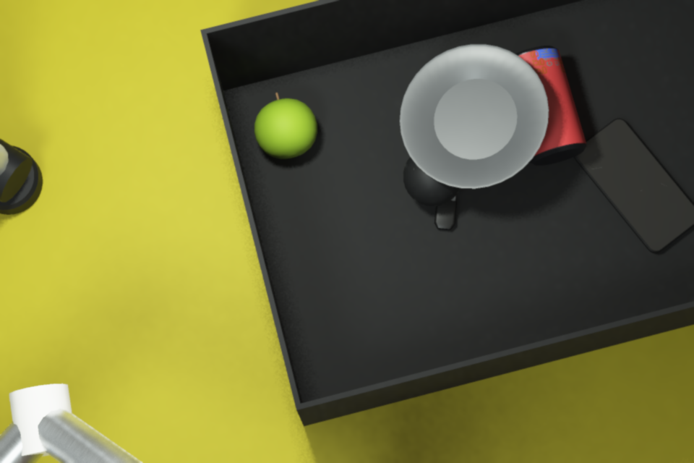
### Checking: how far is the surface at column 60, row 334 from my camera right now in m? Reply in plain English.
The surface at column 60, row 334 lies at roughly 1.86 m from the camera.

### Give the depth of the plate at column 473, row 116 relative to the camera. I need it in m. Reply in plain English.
The distance between the camera and the plate at column 473, row 116 comes out to 1.83 m.

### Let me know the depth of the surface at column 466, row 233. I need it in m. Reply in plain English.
The camera depth at the surface at column 466, row 233 is 1.88 m.

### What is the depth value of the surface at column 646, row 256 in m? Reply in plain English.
In camera coordinates, the surface at column 646, row 256 has a depth of 1.87 m.

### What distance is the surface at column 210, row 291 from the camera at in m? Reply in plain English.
The estimated depth of the surface at column 210, row 291 from the camera is 1.87 m.

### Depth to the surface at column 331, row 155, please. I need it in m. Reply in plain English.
Relative to the camera, the surface at column 331, row 155 sits at a depth of 1.89 m.

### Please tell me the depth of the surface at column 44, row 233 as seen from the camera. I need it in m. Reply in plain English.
The distance between the lens and the surface at column 44, row 233 is 1.88 m.

